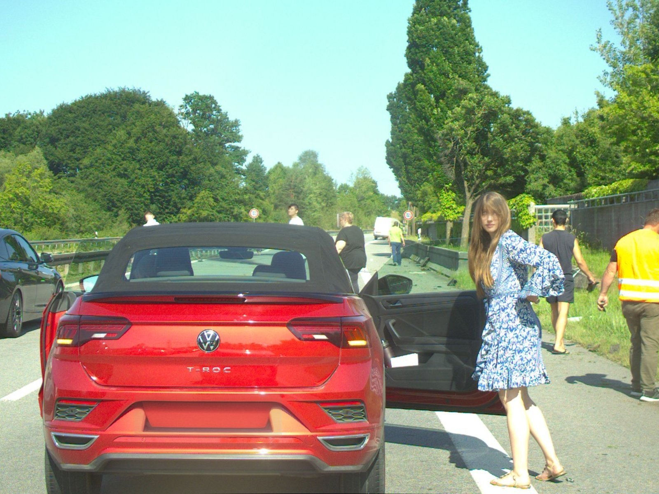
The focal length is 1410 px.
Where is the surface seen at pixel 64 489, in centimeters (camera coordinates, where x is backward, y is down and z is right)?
(-706, 121, -133)

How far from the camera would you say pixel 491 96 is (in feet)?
181

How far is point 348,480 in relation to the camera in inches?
271

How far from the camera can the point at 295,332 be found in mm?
6827

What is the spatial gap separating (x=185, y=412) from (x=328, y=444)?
73 centimetres

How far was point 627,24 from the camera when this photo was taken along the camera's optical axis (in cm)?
4350

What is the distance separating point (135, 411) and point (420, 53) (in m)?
59.0

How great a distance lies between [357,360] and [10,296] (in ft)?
39.2

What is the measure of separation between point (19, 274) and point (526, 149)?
3630 centimetres

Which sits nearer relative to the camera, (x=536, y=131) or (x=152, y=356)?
(x=152, y=356)

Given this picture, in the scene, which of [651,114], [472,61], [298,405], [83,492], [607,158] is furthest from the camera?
[472,61]

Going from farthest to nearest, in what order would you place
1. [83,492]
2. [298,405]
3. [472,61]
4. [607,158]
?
[472,61], [607,158], [83,492], [298,405]

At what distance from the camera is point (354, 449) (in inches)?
269

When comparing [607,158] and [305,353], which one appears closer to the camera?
[305,353]

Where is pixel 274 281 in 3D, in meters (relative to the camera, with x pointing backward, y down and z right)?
(-7.41, 0.18, -0.29)

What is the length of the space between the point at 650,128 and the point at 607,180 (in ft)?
17.0

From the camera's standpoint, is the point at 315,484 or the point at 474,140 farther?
the point at 474,140

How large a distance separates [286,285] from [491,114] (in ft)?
155

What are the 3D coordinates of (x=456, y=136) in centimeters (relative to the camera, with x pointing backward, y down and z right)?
(-5465, -425, 491)

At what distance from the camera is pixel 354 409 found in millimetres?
6861

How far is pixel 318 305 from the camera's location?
690 centimetres

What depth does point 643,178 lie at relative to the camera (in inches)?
1479

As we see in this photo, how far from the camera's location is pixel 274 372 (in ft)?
22.4
